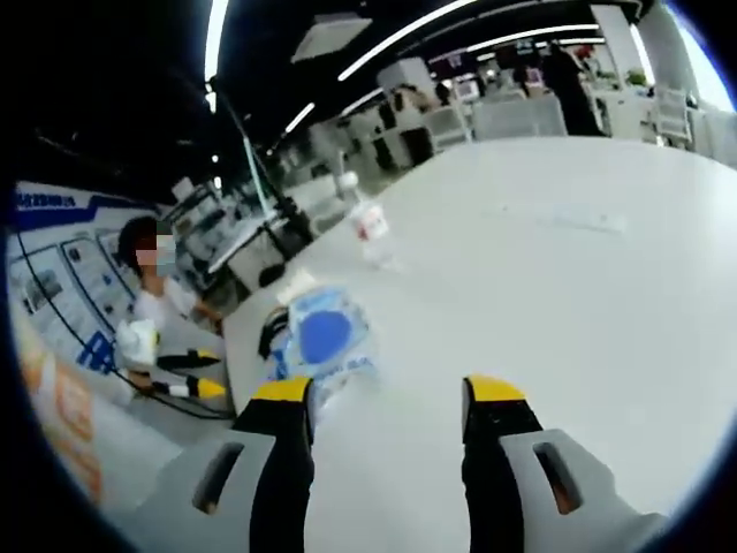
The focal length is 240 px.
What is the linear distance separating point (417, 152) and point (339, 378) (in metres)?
3.65

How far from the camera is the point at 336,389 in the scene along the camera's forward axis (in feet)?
0.83

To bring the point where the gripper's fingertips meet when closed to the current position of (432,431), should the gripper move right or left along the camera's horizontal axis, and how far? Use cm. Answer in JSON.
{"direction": "right", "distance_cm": 3.6}

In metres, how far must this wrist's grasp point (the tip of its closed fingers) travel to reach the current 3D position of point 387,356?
0.16

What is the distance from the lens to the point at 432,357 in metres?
0.25

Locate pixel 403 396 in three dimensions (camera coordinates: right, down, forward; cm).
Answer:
(2.3, 13.4, 23.0)

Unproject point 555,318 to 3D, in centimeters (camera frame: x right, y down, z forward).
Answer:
(18.9, 5.4, 21.1)

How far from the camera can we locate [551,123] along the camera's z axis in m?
0.67

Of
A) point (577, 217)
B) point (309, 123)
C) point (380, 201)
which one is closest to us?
point (577, 217)

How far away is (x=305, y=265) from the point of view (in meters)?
0.62

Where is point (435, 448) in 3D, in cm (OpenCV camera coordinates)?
(4.8, 16.0, 17.0)

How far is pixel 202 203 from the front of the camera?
10.815 feet

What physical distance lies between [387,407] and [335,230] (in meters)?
0.58

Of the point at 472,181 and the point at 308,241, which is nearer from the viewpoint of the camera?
the point at 472,181

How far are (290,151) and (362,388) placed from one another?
4363 millimetres

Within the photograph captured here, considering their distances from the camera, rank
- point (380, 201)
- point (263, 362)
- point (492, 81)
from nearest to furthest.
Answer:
1. point (263, 362)
2. point (380, 201)
3. point (492, 81)

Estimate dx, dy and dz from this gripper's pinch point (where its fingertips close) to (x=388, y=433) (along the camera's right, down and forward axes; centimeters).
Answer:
(-0.4, 10.7, 7.3)

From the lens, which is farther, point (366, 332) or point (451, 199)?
point (451, 199)

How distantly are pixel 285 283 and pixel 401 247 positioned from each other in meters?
0.32

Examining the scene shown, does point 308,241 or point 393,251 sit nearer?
point 393,251

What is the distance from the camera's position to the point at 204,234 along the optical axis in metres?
3.42

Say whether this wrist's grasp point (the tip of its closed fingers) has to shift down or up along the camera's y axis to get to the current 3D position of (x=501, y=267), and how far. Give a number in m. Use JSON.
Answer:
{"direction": "up", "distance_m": 0.057}

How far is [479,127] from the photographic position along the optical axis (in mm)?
922

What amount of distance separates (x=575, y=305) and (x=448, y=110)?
2.76 metres

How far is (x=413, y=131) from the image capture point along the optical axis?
122.51 inches

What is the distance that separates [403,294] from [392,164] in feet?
13.48

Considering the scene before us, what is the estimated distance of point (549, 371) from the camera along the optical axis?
0.569 feet
